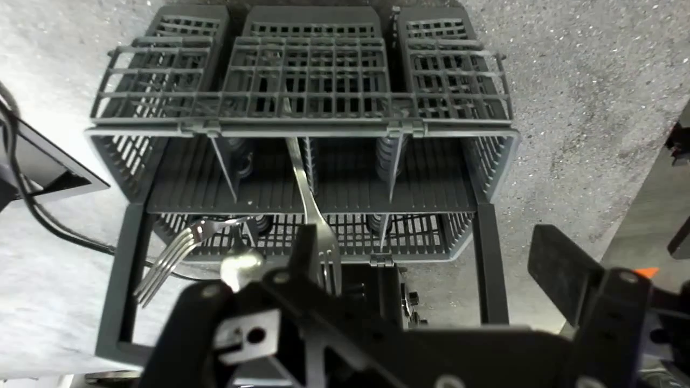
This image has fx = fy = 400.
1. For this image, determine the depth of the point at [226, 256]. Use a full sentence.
In this image, the depth of the point at [226, 256] is roughly 313 mm.
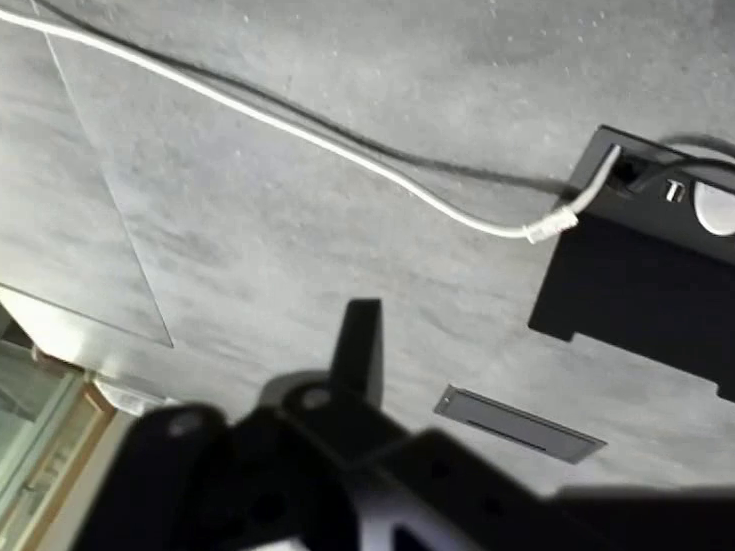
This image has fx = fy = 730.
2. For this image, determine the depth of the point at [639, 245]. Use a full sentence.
In this image, the depth of the point at [639, 245] is roughly 574 mm.
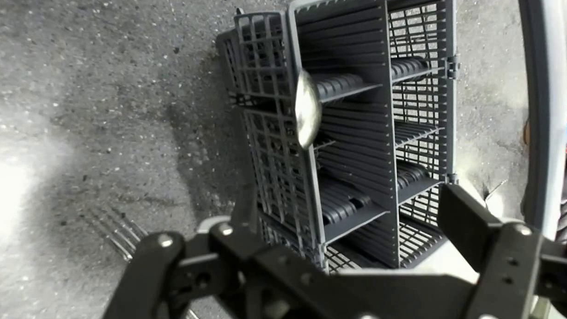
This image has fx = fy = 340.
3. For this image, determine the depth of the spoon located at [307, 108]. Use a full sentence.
In this image, the depth of the spoon located at [307, 108] is roughly 173 mm.
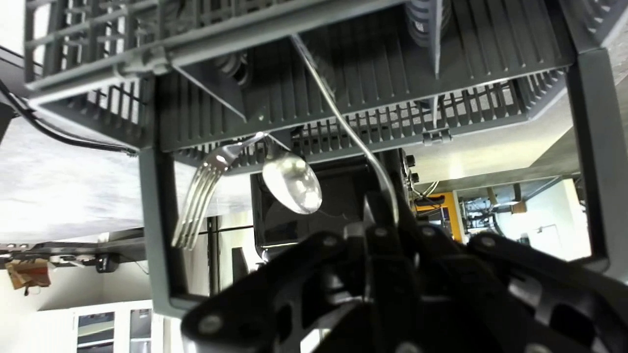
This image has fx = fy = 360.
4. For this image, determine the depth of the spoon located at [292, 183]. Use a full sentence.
In this image, the depth of the spoon located at [292, 183] is roughly 274 mm.
